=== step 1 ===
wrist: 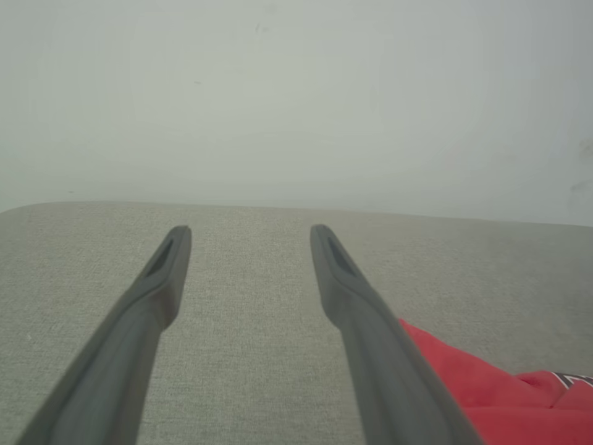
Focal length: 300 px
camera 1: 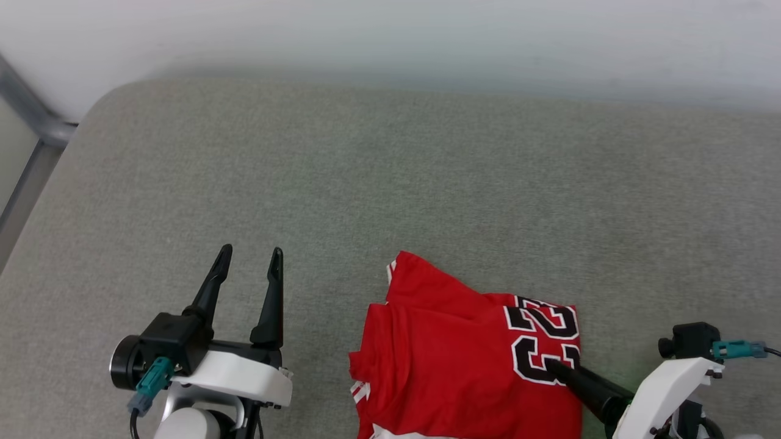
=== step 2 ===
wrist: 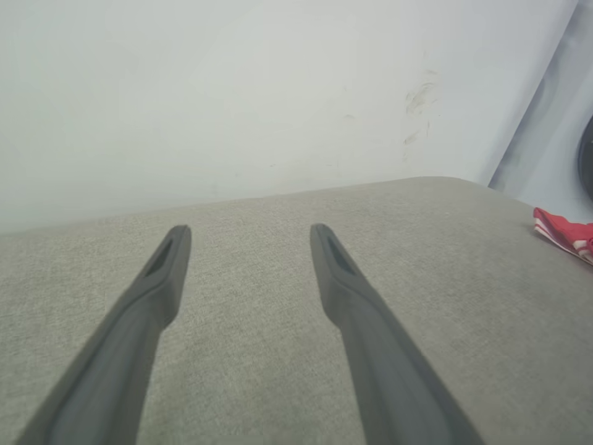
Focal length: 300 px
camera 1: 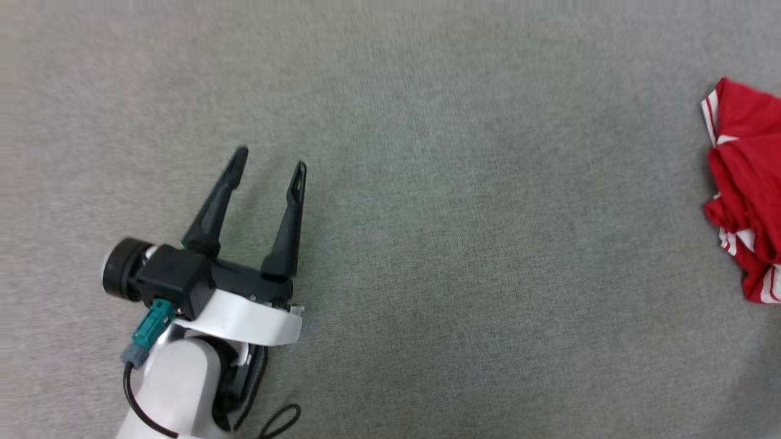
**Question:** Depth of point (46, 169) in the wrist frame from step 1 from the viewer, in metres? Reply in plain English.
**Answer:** About 0.554 metres from the camera.

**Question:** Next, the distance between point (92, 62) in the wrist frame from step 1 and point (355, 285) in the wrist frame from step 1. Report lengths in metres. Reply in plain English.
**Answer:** Estimated: 0.611 metres.

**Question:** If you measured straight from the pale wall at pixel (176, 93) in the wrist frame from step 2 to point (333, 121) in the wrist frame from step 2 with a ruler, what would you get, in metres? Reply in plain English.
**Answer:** Approximately 0.301 metres.

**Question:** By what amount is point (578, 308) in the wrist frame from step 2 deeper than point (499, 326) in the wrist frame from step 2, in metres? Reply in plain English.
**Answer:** About 0.047 metres further away.

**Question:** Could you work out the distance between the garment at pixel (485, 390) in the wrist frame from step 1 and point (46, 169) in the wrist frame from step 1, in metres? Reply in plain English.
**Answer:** Roughly 0.754 metres in a straight line.

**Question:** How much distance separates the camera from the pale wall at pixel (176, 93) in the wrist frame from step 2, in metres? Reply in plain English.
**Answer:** The camera is 0.411 metres from the pale wall at pixel (176, 93) in the wrist frame from step 2.

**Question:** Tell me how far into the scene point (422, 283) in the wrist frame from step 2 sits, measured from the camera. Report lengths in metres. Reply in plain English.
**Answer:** About 0.277 metres.

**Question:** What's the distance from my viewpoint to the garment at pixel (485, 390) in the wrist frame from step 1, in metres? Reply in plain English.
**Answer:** The garment at pixel (485, 390) in the wrist frame from step 1 sits about 0.235 metres away.

